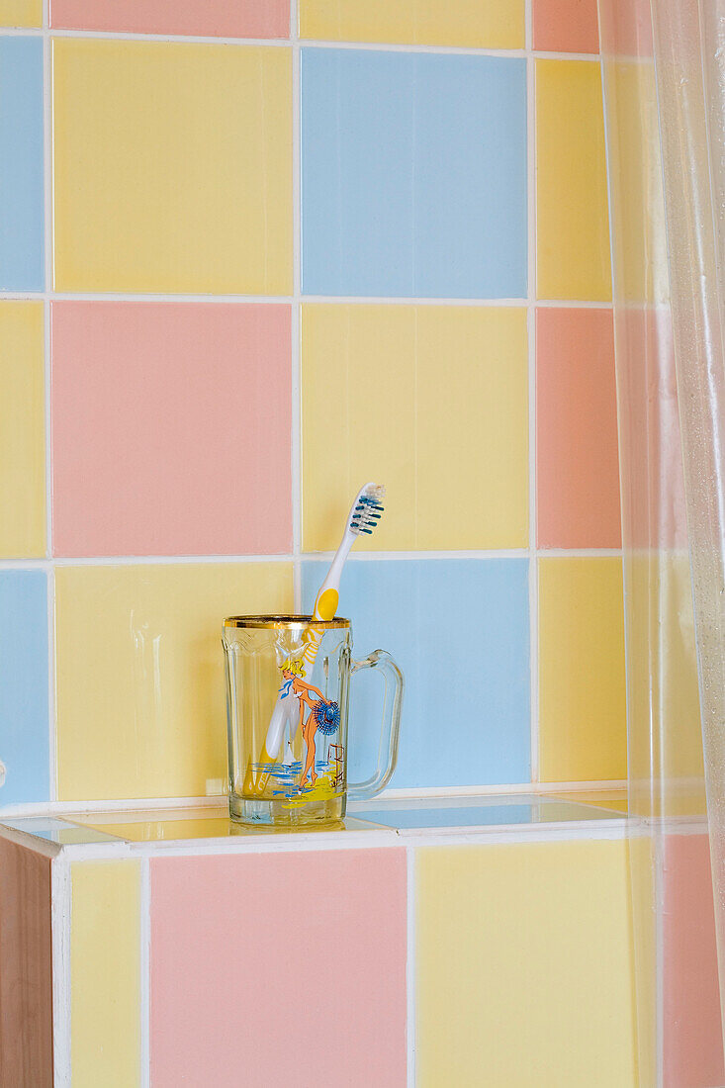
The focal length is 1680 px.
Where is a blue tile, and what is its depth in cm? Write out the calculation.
Location: (412, 174)
Endpoints: (385, 52), (441, 296)
Span in the image = √((441 - 385)² + (296 - 52)²) = 250 px
Physical span ≈ 15.3 cm
Depth = focal length · physical span / span in the image = 1680 · 15.3 / 250 = 102.8 cm
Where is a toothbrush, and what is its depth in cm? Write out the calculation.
Location: (321, 609)
Endpoints: (251, 790), (376, 483)
Span in the image = √((376 - 251)² + (790 - 483)²) = 331 px
Physical span ≈ 18.7 cm
Depth = focal length · physical span / span in the image = 1680 · 18.7 / 331 = 94.9 cm
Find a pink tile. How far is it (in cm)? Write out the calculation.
Location: (171, 427)
Endpoints: (169, 304), (173, 554)
Span in the image = √((173 - 169)² + (554 - 304)²) = 250 px
Physical span ≈ 14.9 cm
Depth = focal length · physical span / span in the image = 1680 · 14.9 / 250 = 100.1 cm
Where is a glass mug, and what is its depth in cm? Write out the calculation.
Location: (299, 718)
Endpoints: (294, 616), (303, 825)
Span in the image = √((303 - 294)² + (825 - 616)²) = 209 px
Physical span ≈ 11.4 cm
Depth = focal length · physical span / span in the image = 1680 · 11.4 / 209 = 91.6 cm
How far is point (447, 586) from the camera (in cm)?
103.1
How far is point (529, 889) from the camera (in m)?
0.907
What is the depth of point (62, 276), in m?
0.992
